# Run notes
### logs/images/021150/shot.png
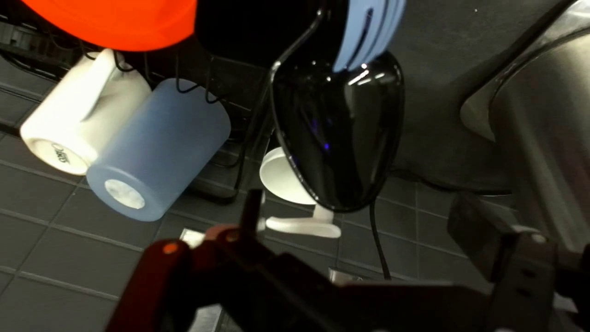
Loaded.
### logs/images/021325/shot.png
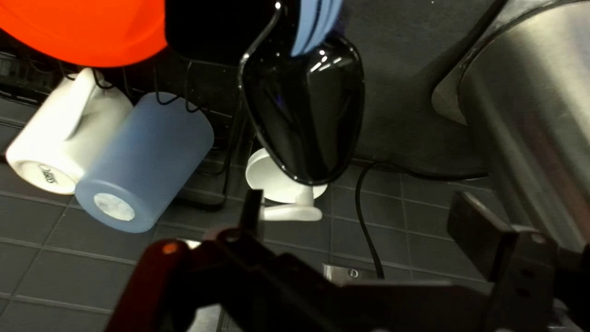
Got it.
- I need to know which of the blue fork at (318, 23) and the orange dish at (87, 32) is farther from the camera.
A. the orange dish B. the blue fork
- A
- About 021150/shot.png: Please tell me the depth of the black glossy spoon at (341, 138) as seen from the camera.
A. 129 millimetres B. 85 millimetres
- A
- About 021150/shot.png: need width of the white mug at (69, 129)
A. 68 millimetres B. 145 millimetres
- A
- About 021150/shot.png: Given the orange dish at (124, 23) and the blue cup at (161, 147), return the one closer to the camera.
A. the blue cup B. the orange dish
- B
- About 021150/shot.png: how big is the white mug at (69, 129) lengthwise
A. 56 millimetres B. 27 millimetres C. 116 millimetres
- C
